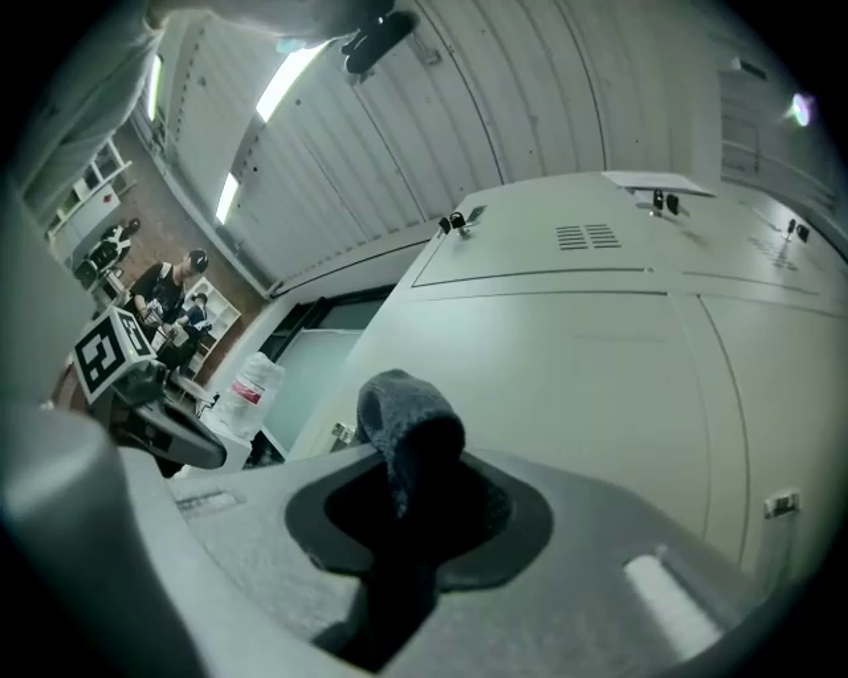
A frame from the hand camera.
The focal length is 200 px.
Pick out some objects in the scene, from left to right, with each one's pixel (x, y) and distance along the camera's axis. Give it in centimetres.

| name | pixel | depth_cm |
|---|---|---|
| white plastic bag | [244, 405] | 85.1 |
| white metal cabinet | [582, 221] | 19.6 |

